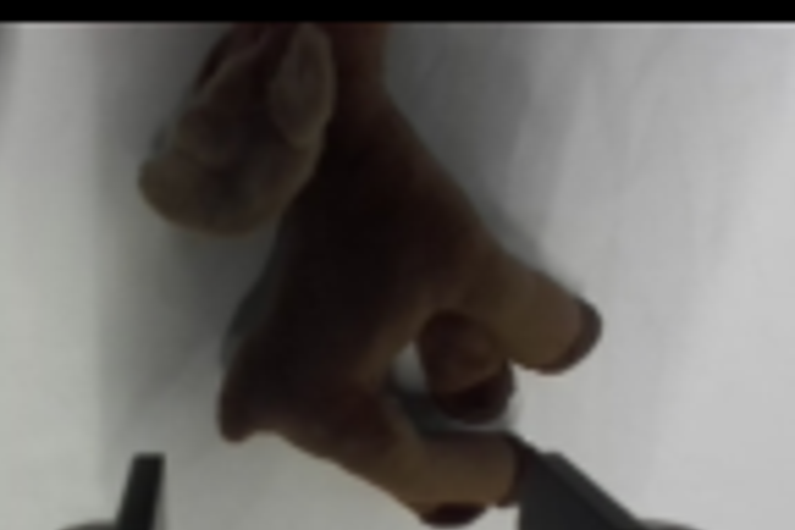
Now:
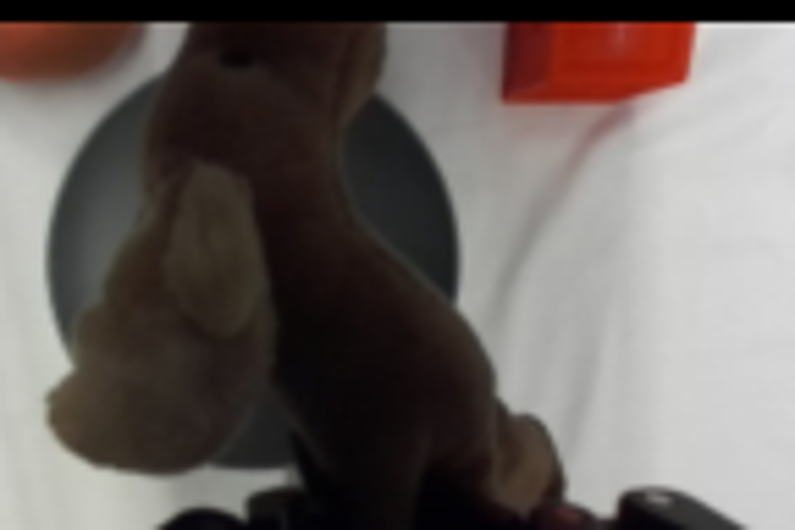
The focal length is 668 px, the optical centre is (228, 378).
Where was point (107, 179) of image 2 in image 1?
out of view
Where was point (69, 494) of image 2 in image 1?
out of view
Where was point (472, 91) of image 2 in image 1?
out of view
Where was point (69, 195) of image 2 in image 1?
out of view
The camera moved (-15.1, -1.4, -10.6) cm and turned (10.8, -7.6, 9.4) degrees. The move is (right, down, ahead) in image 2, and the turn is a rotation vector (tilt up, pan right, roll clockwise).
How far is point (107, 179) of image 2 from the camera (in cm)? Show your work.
In image 1: out of view, so can't triangulate
Depth ~ 28.7 cm
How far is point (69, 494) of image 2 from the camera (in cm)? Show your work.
In image 1: out of view, so can't triangulate
Depth ~ 37.8 cm
